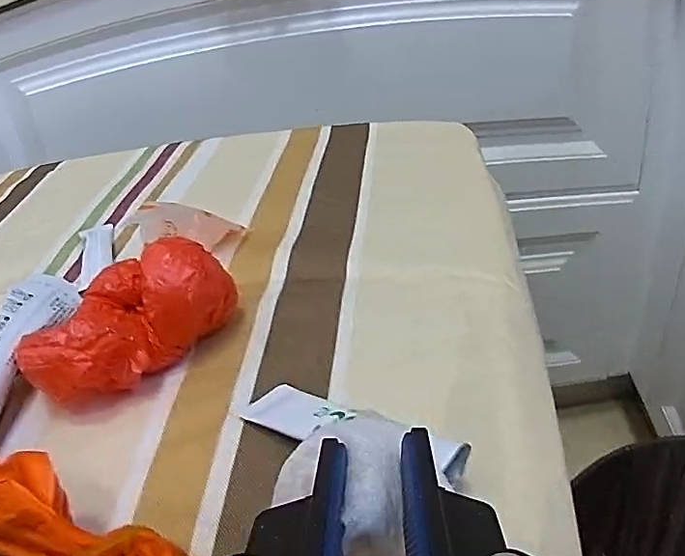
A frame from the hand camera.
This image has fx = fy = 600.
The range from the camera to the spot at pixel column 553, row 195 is 25.7 in.
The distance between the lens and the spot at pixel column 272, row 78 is 22.5 in.
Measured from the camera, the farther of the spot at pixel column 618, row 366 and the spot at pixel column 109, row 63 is the spot at pixel column 618, row 366.
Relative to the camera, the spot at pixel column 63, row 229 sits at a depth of 14.9 in.
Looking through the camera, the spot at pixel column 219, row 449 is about 7.9 in away.
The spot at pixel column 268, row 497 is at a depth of 7.2 in.
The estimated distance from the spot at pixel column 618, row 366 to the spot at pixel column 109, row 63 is 30.9 in.
